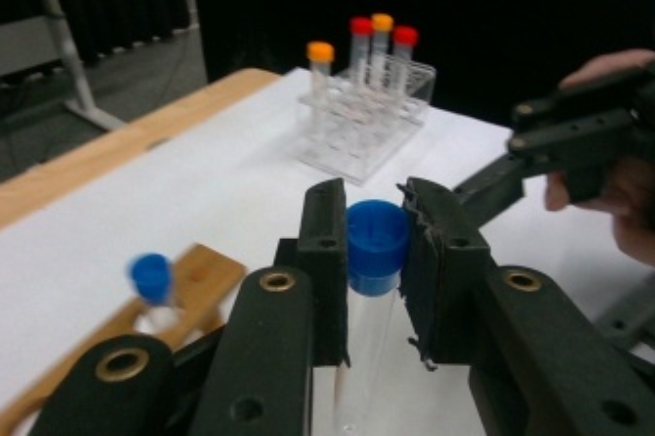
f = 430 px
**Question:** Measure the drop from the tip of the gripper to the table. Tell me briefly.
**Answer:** The drop is 18.0 cm.

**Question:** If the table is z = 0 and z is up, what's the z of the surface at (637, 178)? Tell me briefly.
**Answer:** It's 14.4 cm up.

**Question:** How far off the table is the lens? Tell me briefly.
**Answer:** It's 25.6 cm up.

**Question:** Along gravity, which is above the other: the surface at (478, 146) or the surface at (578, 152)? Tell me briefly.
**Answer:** The surface at (578, 152) is higher.

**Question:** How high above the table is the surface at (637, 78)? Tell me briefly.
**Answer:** Its height is 18.6 cm.

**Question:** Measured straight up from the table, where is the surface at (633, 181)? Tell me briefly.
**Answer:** It's 14.1 cm up.

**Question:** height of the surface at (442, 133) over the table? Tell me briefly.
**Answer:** Its height is 0.0 cm.

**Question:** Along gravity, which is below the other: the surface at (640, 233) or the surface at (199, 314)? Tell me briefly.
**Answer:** It's the surface at (199, 314).

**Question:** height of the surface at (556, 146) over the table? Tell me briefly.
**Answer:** It's 16.4 cm up.

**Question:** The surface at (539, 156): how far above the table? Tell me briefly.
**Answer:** Its height is 15.9 cm.

